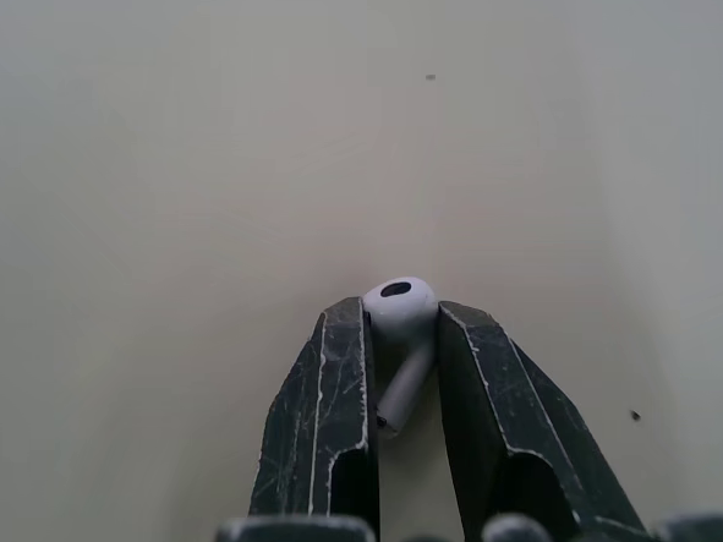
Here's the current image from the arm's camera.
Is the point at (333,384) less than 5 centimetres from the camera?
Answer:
No
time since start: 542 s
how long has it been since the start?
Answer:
it's been 542 seconds since the start.
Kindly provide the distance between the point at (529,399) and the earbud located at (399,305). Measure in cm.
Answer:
3.2
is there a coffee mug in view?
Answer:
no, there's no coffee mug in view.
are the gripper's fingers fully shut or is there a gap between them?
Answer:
there's a gap between them, with something held in it.
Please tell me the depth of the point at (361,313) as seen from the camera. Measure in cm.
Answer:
8.6
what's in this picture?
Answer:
a dark, scuffed two-fingered gripper is holding a white earbud over a plain pale surface with a couple of small dark specks on it.
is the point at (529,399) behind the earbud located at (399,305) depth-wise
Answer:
No
